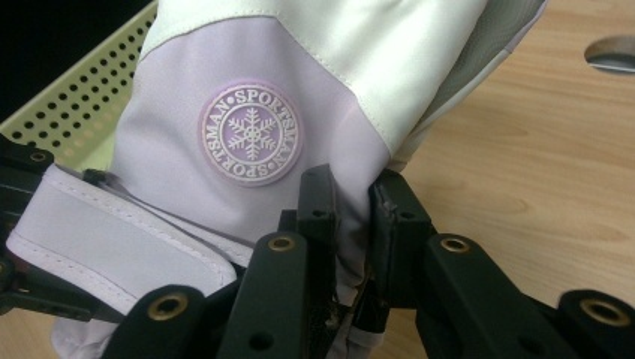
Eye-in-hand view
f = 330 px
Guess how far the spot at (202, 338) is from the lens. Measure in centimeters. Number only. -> 5.7
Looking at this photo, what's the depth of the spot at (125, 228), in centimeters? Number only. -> 9.0
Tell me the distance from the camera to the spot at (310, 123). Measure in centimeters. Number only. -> 9.5
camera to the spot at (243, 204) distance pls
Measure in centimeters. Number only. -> 9.7
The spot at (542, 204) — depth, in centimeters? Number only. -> 21.6
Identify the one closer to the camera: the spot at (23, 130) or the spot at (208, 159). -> spot at (208, 159)
